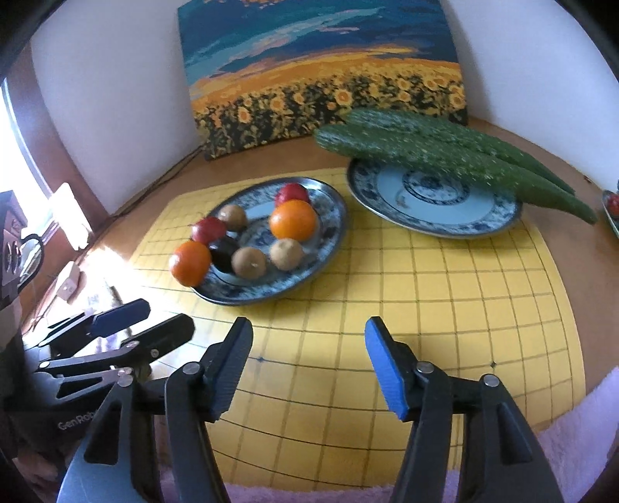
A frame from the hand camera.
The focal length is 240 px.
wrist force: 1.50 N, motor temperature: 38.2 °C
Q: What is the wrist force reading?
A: 1.50 N
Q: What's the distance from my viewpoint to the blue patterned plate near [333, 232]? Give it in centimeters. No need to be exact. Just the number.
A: 18
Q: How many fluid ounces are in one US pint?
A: 16 fluid ounces
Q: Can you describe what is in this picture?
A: A black gripper reaches over a yellow mat with grid lines, where one patterned plate holds assorted round fruit and another has long green cucumbers lying across it, with a painting of a sunflower field behind them.
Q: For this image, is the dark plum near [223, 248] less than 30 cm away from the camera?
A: yes
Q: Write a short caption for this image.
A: Gripper facing plates of produce
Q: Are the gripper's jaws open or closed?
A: Open
